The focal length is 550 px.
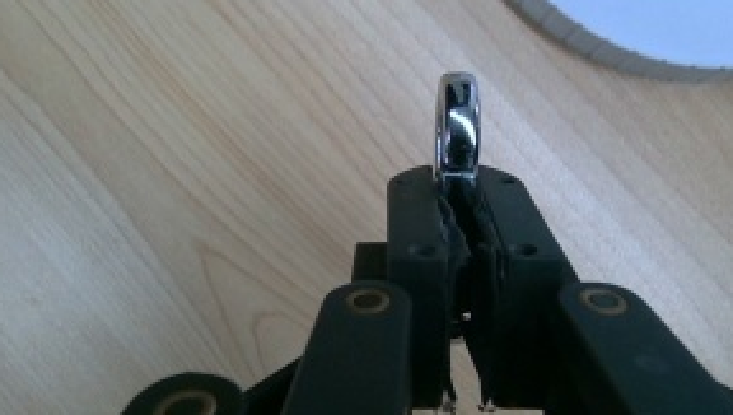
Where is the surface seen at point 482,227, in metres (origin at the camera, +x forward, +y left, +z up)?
(0.091, -0.019, -0.003)

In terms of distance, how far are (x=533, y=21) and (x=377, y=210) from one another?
8.6 cm

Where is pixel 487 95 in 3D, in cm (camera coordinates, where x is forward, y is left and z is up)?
(18.8, -4.2, 3.9)

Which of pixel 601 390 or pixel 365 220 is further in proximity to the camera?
pixel 365 220

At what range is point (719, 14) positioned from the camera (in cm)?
17.4

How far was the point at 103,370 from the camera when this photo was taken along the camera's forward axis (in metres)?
0.186

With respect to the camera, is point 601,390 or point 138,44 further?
point 138,44

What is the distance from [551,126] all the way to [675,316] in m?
0.078

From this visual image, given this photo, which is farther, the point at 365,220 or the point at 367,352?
the point at 365,220

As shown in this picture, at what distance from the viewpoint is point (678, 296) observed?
18.4cm

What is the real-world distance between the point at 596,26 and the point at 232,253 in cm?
14.2

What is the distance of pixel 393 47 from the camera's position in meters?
0.189

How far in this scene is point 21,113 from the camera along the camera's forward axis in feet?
0.626

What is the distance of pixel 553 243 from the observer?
82mm

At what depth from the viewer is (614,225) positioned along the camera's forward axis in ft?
0.607

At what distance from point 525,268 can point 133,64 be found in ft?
0.531

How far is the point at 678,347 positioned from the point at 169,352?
0.530ft

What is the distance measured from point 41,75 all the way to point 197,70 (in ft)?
0.171

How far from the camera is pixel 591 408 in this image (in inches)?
2.47

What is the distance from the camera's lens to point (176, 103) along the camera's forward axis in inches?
7.47

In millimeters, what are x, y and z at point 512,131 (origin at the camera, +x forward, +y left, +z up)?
(187, -51, 26)
